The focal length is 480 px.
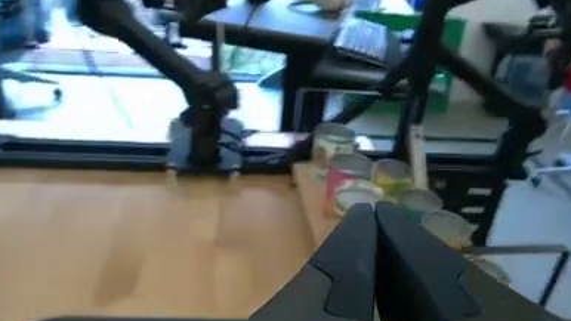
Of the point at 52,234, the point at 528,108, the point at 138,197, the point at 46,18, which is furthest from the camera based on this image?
the point at 46,18

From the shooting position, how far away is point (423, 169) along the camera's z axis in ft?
2.760

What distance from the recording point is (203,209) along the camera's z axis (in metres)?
0.764

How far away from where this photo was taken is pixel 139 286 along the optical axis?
1.989 feet

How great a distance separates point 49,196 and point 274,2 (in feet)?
3.117

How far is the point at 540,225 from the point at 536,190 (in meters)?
0.391

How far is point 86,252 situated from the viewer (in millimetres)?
650

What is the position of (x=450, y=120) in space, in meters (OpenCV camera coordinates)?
(1.153, -0.279, 3.246)

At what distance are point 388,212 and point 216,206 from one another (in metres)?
0.688

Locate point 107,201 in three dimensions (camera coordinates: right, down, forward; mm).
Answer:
(-269, 62, 753)

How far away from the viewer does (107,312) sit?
1.855 ft

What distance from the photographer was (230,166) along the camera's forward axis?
84.8cm

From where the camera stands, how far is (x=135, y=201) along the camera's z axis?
2.497ft

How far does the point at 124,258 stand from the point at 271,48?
0.712 meters

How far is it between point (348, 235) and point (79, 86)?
308.4 cm

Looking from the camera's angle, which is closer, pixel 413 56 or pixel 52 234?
pixel 52 234

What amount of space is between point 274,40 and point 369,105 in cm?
45.1

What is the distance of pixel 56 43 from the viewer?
3.173m

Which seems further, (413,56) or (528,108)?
(528,108)

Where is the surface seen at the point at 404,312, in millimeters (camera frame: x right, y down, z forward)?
(19, 24, 76)

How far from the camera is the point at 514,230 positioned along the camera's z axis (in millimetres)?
2254

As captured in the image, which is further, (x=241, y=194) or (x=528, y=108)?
(x=528, y=108)

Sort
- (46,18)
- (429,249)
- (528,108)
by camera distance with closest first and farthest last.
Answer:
(429,249), (528,108), (46,18)
